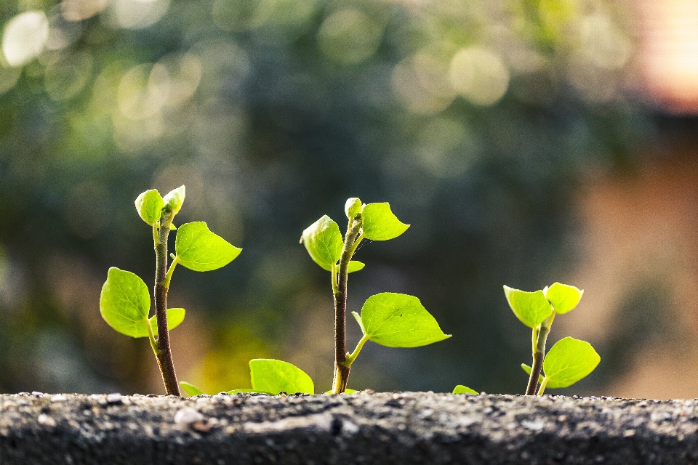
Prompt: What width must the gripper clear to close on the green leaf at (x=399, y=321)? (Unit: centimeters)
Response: About 2.1 centimeters

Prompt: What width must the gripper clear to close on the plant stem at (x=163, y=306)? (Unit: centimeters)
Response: About 0.4 centimeters

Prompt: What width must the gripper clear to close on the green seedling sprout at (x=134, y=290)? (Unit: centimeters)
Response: About 4.4 centimeters

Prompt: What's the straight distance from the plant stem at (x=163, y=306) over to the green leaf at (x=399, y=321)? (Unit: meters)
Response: About 0.093 meters

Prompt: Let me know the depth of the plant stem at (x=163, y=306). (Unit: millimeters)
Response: About 429 millimeters

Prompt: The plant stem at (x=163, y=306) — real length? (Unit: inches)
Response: About 2.8 inches

